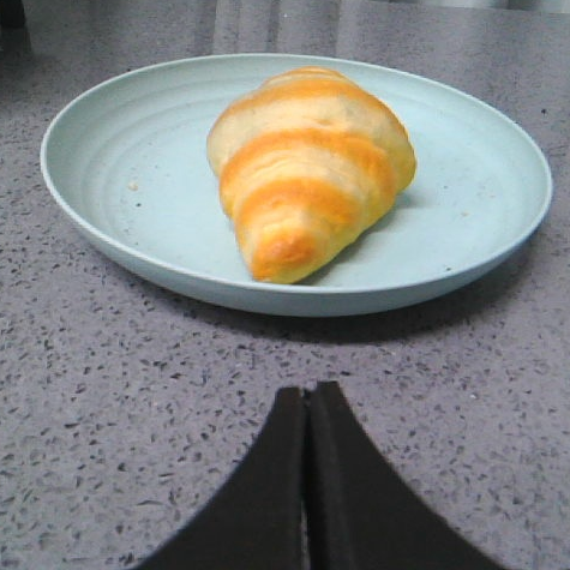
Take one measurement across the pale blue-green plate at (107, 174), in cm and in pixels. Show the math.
Real size ~ 18.5 cm
Edge pixels: (41, 169), (551, 201)
Size in pixels = sqrt((551 - 41)**2 + (201 - 169)**2) = 511 px
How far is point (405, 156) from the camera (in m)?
0.233
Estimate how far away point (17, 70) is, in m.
0.354
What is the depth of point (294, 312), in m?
0.181
